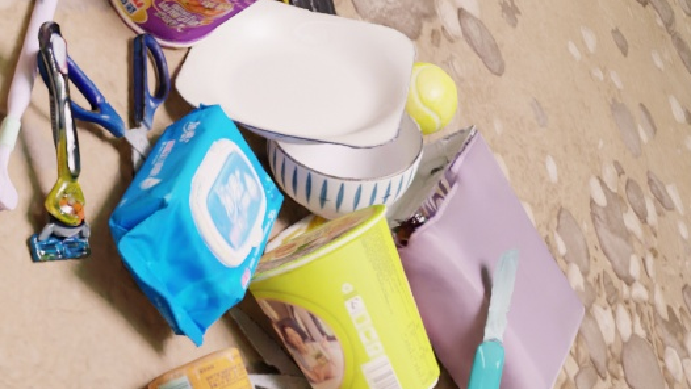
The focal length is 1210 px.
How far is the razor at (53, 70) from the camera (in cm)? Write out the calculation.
Edges: (56, 22), (56, 261)
Physical size across the line of sight: about 14.1 cm
Size in pixels = 261 - 22 = 239 px
Distance = focal length * physical size / size in pixels = 1210 * 14.1 / 239 = 71.4 cm
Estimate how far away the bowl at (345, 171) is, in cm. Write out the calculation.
Edges: (271, 175), (423, 144)
Physical size across the line of sight: about 11.7 cm
Size in pixels = sqrt((423 - 271)^2 + (175 - 144)^2) = 155 px
Distance = focal length * physical size / size in pixels = 1210 * 11.7 / 155 = 91.3 cm
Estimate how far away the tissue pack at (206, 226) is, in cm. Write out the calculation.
Edges: (254, 153), (136, 285)
Physical size across the line of sight: about 11.2 cm
Size in pixels = sqrt((254 - 136)^2 + (285 - 153)^2) = 177 px
Distance = focal length * physical size / size in pixels = 1210 * 11.2 / 177 = 76.6 cm
